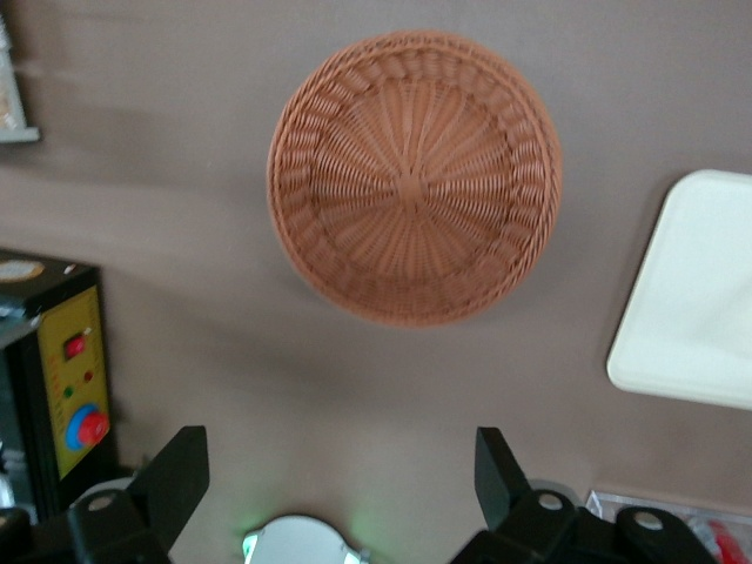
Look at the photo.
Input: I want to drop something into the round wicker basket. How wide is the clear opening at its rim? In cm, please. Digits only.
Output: 27.4
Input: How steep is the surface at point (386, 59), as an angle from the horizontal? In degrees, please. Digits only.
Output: 65
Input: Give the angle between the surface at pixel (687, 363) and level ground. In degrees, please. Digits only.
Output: 1
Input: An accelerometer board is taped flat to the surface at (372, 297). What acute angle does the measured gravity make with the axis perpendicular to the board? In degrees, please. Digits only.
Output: 62
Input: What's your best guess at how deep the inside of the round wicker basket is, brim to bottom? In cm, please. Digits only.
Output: 4.7
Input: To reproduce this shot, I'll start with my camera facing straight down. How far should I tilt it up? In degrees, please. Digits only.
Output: 21
